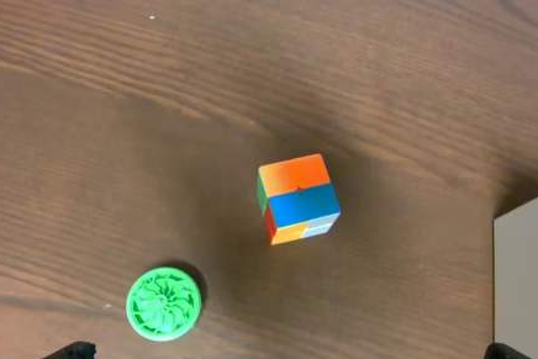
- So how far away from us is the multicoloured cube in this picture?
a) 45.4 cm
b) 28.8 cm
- b
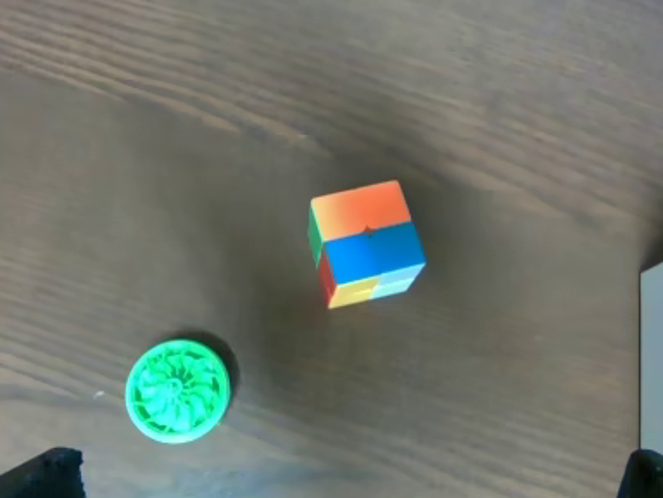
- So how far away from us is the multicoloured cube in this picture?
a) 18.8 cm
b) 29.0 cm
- b
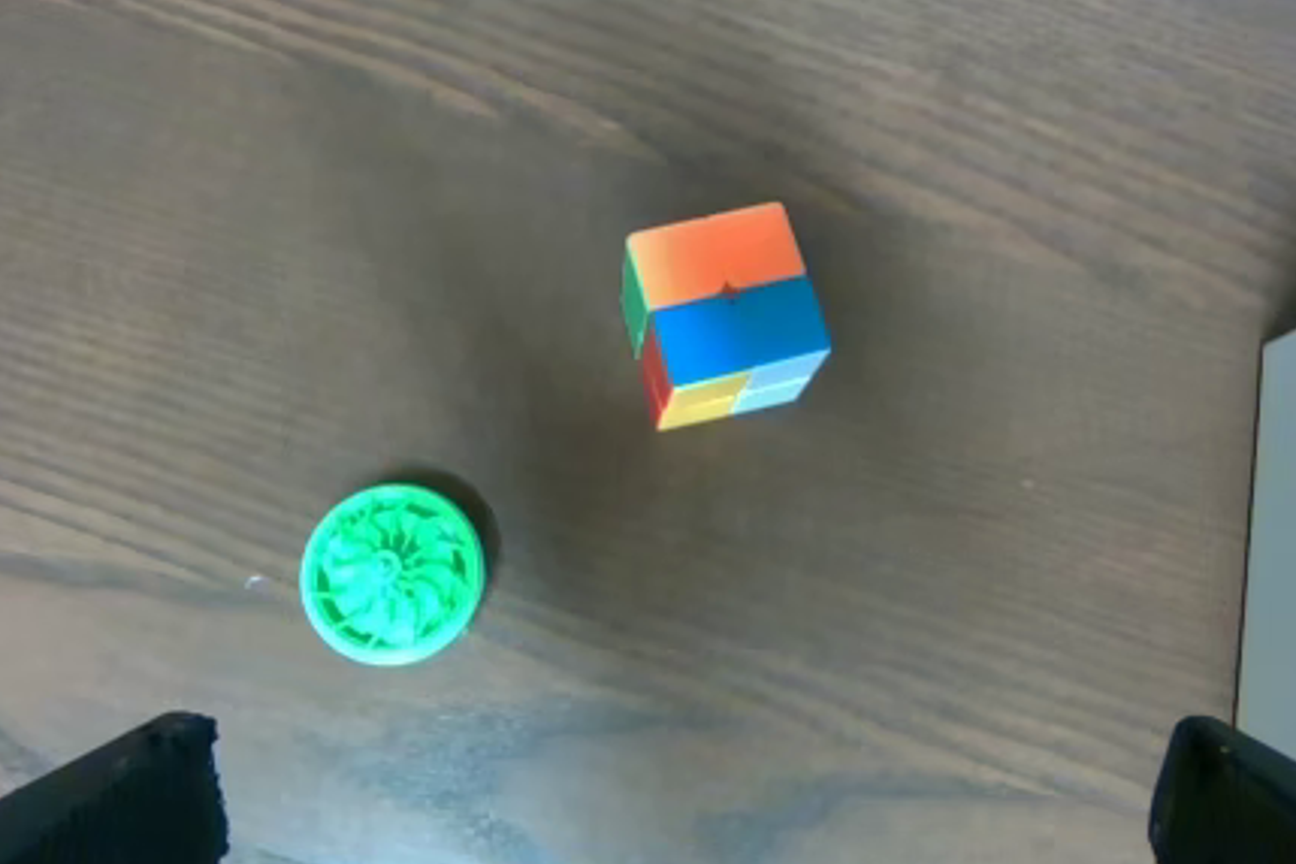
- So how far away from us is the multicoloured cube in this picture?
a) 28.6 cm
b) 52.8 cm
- a
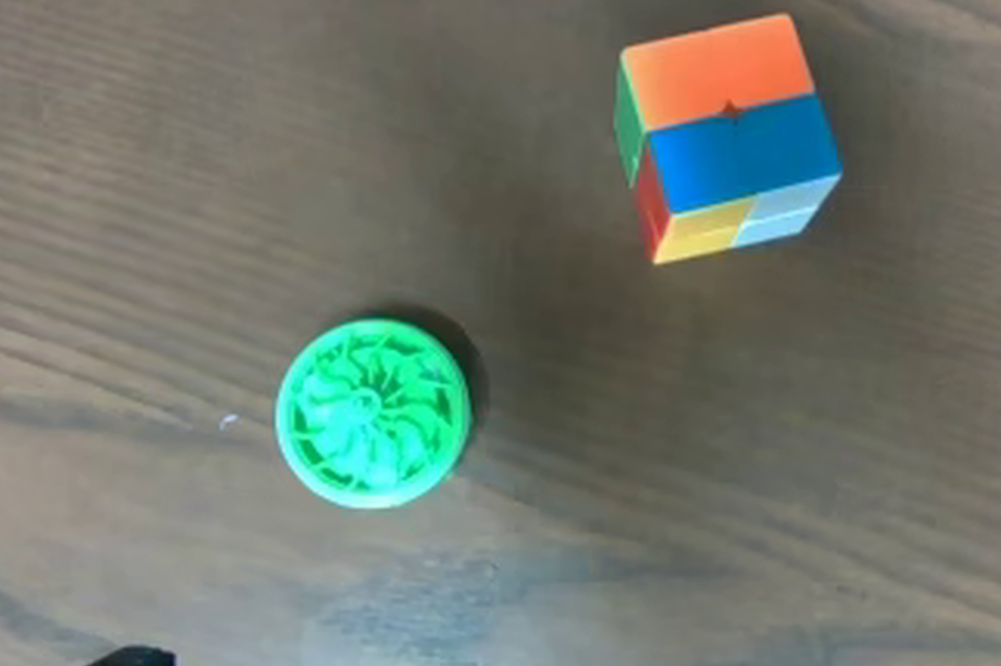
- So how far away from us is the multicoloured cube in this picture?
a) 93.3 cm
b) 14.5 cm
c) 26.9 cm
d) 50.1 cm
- c
